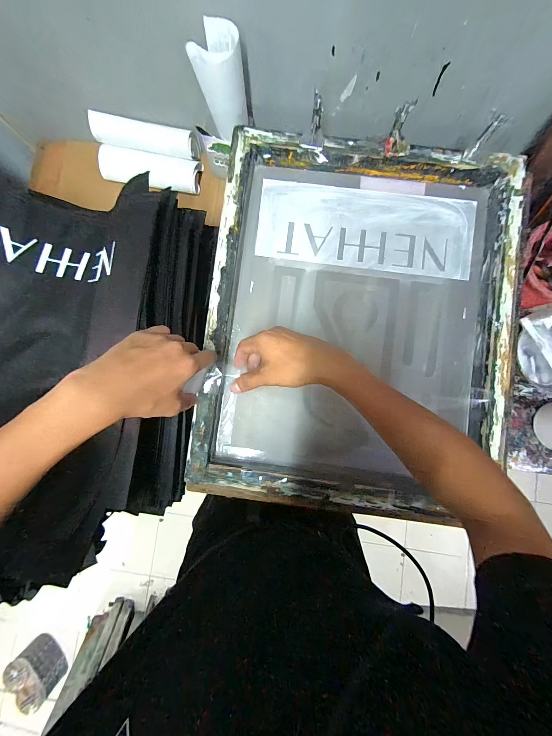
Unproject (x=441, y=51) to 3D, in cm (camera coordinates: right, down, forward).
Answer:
(24.9, -47.4, 39.7)

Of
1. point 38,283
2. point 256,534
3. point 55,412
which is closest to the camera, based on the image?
point 55,412

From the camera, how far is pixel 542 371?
0.517m

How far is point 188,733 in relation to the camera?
0.792ft

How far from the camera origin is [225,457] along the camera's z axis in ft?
1.386

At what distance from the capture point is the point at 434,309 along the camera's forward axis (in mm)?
431

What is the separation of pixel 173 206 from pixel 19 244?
29.0cm

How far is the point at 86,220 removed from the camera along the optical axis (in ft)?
1.605

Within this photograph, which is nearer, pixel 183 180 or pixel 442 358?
pixel 442 358

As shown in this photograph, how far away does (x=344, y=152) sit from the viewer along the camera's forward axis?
41.4 cm

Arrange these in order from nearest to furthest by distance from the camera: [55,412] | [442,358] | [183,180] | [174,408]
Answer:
[55,412] < [174,408] < [442,358] < [183,180]

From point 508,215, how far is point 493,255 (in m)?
0.059

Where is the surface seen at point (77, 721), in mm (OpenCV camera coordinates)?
(-157, 279, 209)

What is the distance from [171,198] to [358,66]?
369 mm

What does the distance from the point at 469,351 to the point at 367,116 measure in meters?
0.471

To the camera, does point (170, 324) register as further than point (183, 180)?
No

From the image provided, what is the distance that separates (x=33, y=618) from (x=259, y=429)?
191.9cm

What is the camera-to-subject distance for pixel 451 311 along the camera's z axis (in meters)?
0.434

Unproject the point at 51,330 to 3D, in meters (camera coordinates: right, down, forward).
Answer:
(-0.397, -0.067, 0.467)

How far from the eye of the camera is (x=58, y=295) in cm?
47.6

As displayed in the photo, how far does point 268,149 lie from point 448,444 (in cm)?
48.6

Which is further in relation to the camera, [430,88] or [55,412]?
[430,88]

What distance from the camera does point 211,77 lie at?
16.36 inches
